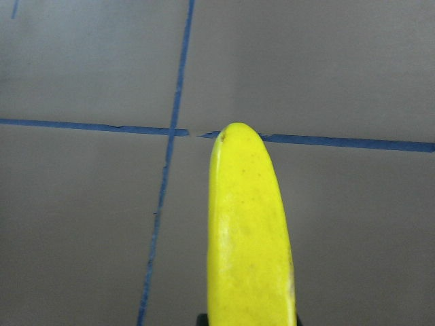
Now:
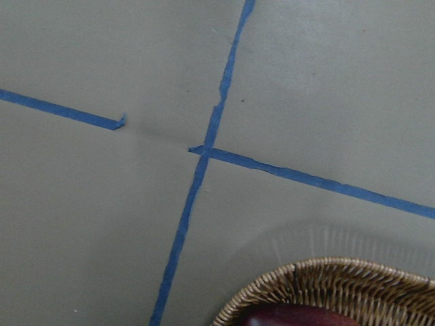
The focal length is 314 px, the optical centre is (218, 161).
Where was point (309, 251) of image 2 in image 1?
out of view
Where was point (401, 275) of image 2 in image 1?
out of view
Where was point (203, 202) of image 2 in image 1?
out of view
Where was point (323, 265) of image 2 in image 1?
out of view
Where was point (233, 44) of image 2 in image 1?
out of view
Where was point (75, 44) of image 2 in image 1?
[369, 83]
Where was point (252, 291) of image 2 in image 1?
out of view
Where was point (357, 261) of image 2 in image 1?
out of view
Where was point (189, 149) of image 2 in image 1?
out of view
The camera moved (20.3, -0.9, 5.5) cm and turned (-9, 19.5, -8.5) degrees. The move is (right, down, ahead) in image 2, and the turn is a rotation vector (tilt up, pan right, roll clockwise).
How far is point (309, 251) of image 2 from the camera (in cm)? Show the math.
In image 1: out of view, so can't triangulate
Depth by eye: about 29.9 cm
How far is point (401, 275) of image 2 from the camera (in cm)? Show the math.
In image 1: out of view, so can't triangulate
Depth by eye: about 25.0 cm
